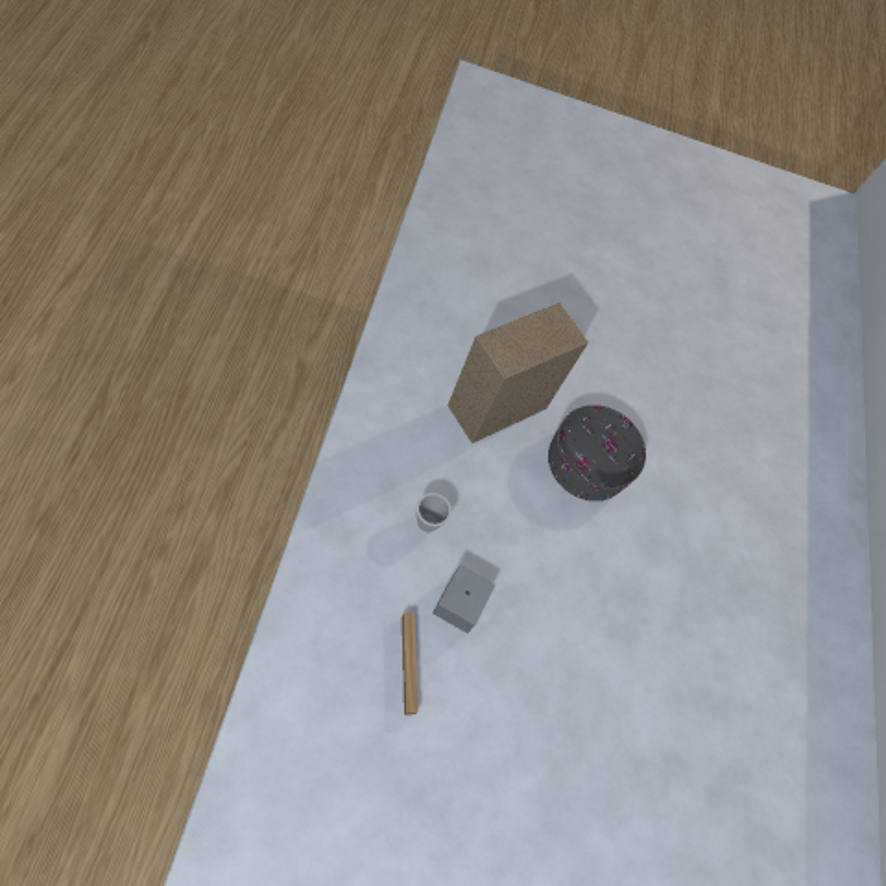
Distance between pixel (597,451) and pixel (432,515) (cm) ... 28
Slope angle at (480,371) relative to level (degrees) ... 90
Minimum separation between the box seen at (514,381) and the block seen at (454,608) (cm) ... 20
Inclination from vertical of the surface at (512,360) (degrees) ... 90
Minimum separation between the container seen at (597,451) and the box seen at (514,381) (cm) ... 4
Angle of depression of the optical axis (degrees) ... 61
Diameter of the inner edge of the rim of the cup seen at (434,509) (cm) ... 4
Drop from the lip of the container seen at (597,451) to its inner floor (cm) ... 5
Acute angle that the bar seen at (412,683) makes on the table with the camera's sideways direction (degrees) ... 87
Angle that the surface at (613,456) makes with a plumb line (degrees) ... 89
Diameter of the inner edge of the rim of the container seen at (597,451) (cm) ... 13
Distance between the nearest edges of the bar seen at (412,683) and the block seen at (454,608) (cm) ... 3
